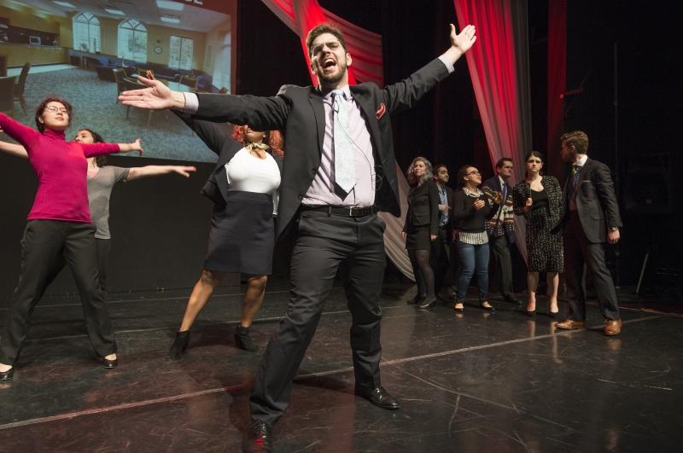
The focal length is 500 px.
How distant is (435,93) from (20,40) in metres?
5.17

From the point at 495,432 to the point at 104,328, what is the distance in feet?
6.81

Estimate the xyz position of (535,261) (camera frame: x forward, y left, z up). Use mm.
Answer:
(4566, -1770, -319)

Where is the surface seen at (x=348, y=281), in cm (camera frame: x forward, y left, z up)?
(207, -3, -23)

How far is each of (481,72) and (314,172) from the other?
4212 millimetres

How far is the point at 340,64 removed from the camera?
1.99 meters

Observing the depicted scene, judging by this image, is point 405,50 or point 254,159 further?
point 405,50

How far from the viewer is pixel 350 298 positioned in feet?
6.90

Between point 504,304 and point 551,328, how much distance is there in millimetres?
1158

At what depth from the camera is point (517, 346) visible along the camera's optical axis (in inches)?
132

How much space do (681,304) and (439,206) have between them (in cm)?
278

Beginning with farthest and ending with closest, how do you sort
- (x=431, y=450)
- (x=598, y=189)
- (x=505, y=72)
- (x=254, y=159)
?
(x=505, y=72), (x=598, y=189), (x=254, y=159), (x=431, y=450)

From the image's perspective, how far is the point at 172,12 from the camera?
550 cm

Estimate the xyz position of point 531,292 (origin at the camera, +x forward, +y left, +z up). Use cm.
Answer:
(465, -176, -61)

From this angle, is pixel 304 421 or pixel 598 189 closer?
pixel 304 421

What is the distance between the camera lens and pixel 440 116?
7.33 meters

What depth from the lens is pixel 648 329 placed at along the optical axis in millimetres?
4008

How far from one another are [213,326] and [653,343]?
3.21 metres

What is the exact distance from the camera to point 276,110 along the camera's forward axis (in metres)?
1.89

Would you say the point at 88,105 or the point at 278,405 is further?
the point at 88,105

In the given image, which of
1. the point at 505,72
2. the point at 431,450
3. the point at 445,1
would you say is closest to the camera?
the point at 431,450

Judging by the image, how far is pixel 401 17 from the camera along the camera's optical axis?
24.0 ft

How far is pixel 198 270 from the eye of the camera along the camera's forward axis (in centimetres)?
613
